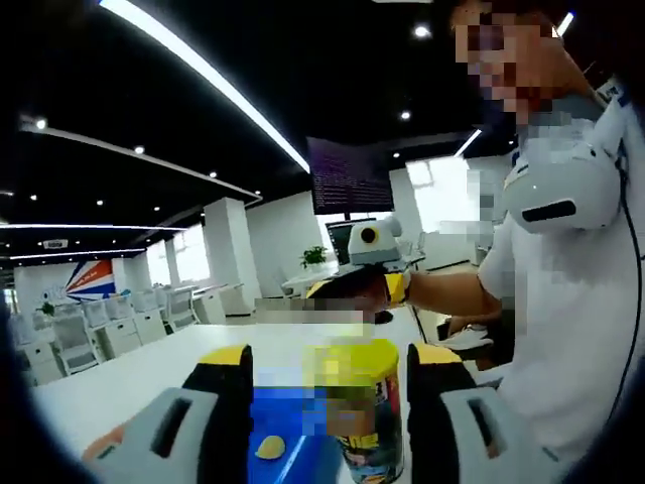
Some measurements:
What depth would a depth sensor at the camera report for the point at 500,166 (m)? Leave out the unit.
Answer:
3.74
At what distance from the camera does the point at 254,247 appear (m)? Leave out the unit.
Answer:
5.08
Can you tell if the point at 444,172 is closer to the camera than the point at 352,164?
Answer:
no
